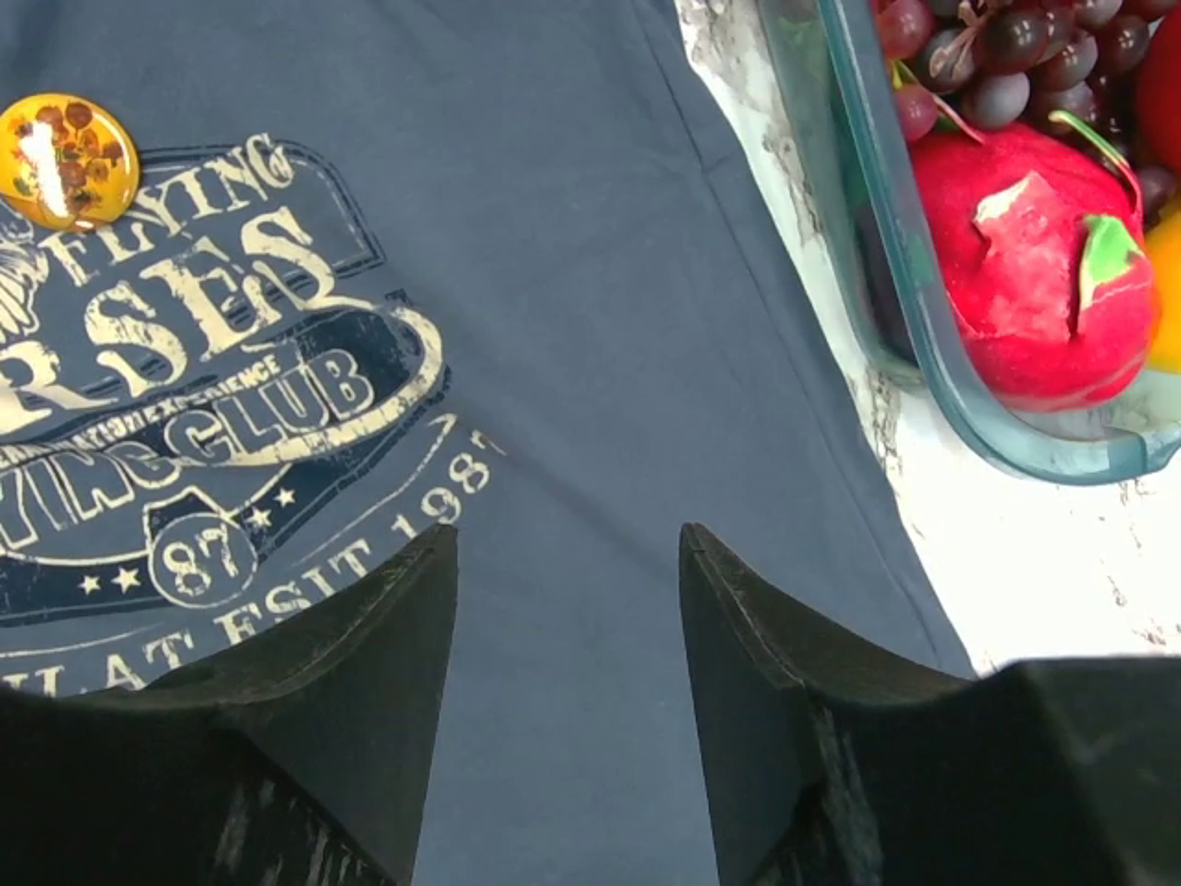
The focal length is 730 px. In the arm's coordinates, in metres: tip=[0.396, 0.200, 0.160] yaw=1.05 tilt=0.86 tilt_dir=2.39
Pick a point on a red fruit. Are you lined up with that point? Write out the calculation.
Red fruit: at (1023, 259)
Where the gripper would land if lowered straight down: (490, 485)
Error right in the image ≈ 0.168 m
Error up in the image ≈ 0.077 m
Image right, in the arm's axes = (cos(yaw), sin(yaw)) = (cos(1.05), sin(1.05)) = (0.498, 0.867)
Image up, in the arm's axes = (-sin(yaw), cos(yaw)) = (-0.867, 0.498)
Move = error right × image right + error up × image up = 0.168 × (0.498, 0.867) + 0.077 × (-0.867, 0.498) = (0.017, 0.184) m
Target = tip + move = (0.396, 0.200) + (0.017, 0.184) = (0.413, 0.384) m
Length of the move = √(0.017² + 0.184²) = 0.185 m
Lined up (within 0.02 m)? 0.185 ≥ 0.02, so no
